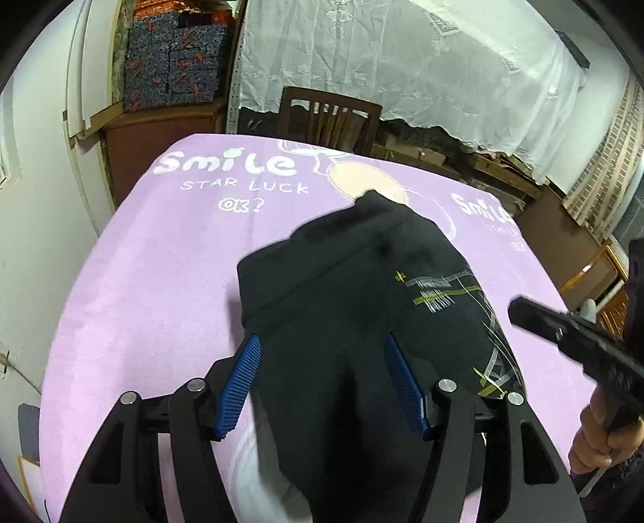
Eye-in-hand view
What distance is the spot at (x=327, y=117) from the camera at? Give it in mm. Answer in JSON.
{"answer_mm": 738}
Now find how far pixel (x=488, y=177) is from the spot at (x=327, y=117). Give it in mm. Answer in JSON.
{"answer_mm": 969}
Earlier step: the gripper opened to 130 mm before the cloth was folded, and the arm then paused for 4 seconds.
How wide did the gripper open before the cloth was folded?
130 mm
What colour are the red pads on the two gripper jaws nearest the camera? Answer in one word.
Blue
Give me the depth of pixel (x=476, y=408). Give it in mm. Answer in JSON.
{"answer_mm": 61}
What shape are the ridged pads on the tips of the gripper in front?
Long and narrow, with rounded ends
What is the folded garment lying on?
It is lying on a table covered with a light purple cloth that has white printed words and drawings.
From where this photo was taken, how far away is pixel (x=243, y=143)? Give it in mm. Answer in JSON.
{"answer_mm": 383}
